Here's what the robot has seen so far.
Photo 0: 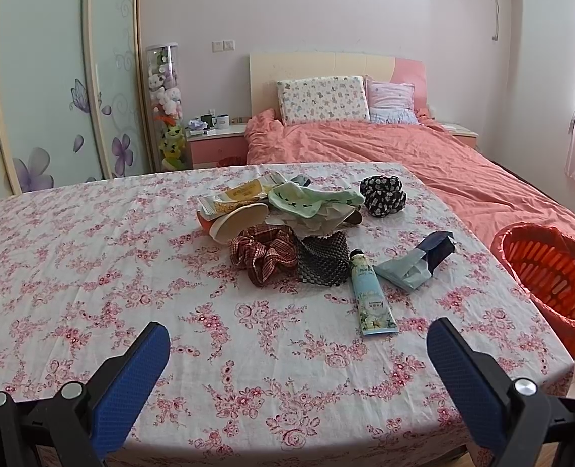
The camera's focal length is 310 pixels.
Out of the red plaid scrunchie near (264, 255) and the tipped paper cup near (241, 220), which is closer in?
the red plaid scrunchie

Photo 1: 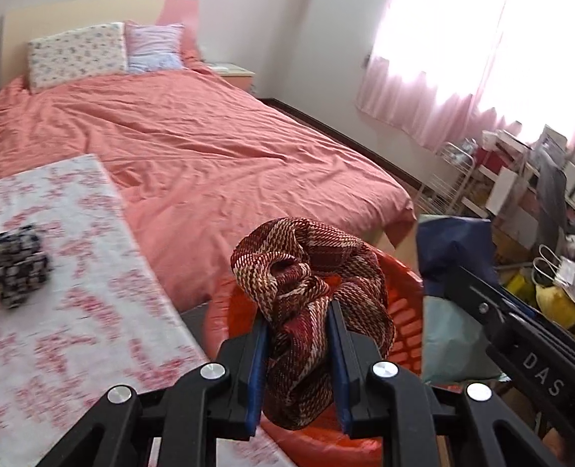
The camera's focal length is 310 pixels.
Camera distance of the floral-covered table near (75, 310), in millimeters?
around 225 millimetres

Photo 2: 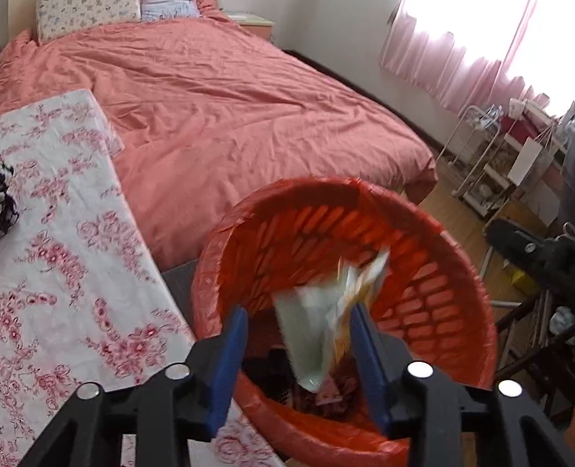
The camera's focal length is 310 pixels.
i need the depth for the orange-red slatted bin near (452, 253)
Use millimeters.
around 308 millimetres

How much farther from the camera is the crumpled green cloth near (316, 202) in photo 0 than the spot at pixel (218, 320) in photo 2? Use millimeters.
206 millimetres

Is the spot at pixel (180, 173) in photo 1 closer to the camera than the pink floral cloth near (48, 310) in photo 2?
nope

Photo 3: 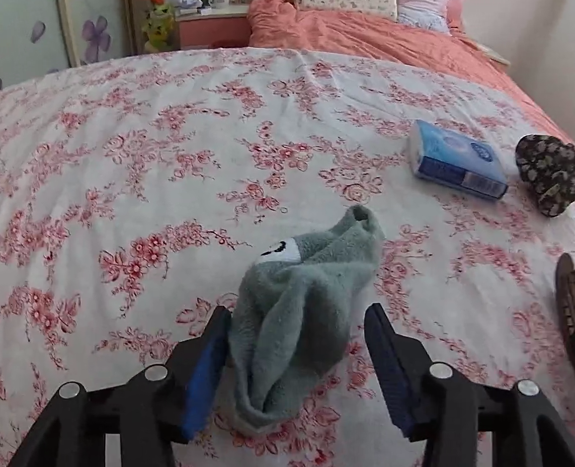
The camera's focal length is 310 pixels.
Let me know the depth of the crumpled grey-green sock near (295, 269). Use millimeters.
around 103 millimetres

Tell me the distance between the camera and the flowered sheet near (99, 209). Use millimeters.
around 161 millimetres

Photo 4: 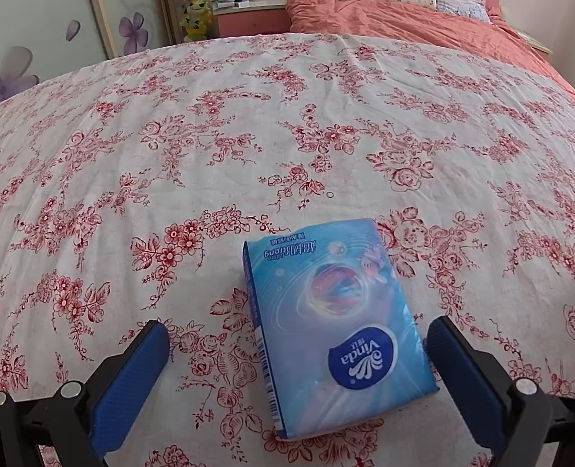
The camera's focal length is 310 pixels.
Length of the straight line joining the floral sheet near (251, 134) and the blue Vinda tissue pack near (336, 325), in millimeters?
around 138 millimetres

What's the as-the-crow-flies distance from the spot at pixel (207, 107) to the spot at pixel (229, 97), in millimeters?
around 20 millimetres

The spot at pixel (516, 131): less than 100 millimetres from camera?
nope

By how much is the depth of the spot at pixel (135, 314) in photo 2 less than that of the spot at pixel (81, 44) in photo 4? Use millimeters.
761 millimetres

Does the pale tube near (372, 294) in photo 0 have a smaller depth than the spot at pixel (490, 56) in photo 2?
yep

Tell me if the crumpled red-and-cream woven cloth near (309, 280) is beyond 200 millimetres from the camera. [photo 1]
nope

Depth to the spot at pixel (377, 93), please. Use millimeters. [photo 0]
around 2248 millimetres

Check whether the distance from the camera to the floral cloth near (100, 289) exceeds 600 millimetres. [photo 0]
nope

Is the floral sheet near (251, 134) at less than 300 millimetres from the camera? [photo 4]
yep

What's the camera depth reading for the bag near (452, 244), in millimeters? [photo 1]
around 165 millimetres

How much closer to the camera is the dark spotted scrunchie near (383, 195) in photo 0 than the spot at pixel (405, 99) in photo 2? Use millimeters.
1813 millimetres

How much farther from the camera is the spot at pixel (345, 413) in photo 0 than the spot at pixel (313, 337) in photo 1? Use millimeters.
116 millimetres

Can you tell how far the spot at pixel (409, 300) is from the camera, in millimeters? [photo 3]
around 142 millimetres

